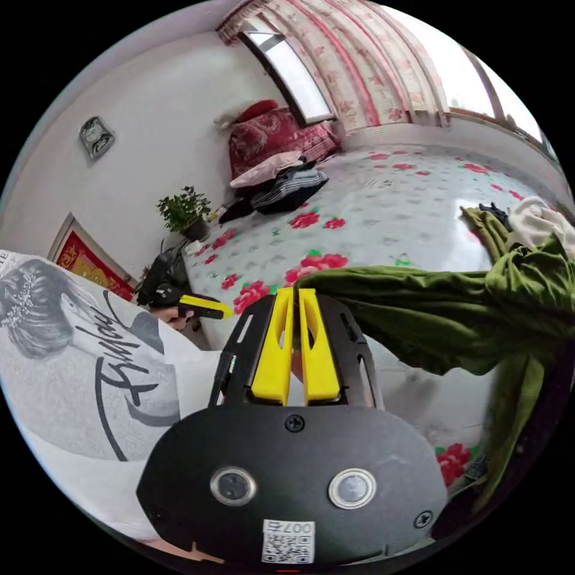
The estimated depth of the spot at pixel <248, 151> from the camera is 116.7 cm.
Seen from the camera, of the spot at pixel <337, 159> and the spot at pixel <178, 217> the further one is the spot at pixel <337, 159>.
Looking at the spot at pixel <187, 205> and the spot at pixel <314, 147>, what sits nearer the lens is the spot at pixel <187, 205>.
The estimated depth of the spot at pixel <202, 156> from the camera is 119.7 cm.
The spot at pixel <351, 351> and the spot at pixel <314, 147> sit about 188.0 cm from each other.
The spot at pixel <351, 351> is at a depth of 7.1 cm.
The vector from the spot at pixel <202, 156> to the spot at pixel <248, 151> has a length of 48.2 cm.
